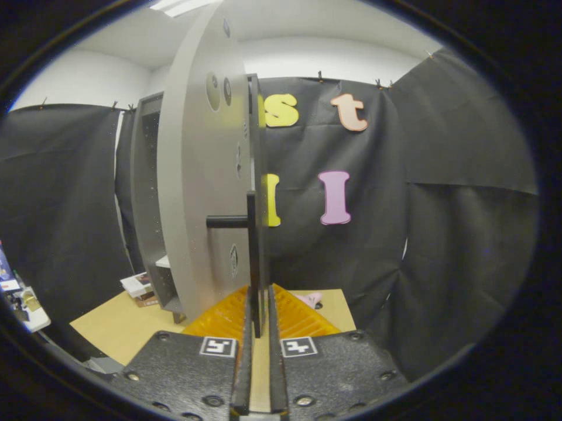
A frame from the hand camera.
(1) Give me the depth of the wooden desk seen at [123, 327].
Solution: The depth is 41.3 cm.
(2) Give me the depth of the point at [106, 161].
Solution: The depth is 82.3 cm.
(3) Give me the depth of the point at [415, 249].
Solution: The depth is 78.2 cm.
